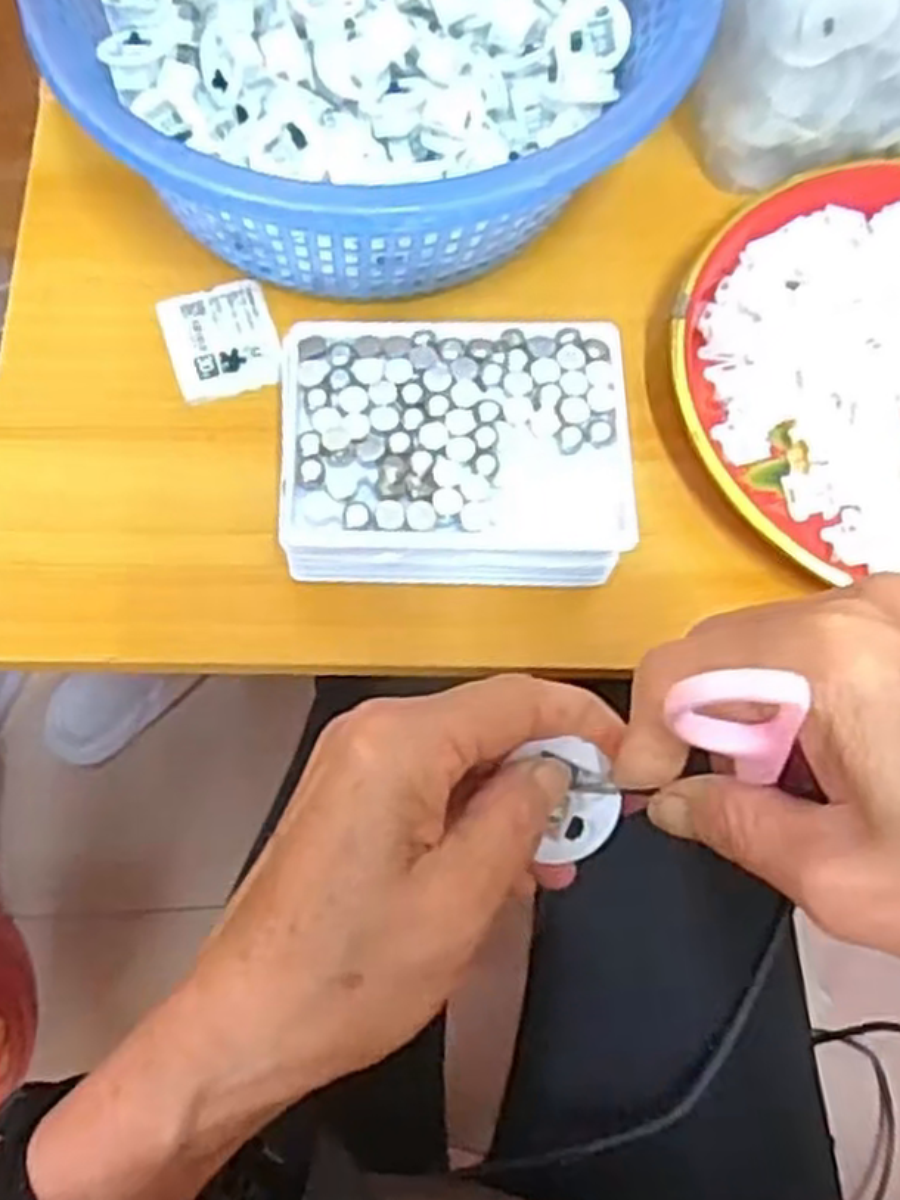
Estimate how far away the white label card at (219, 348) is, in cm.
46.5
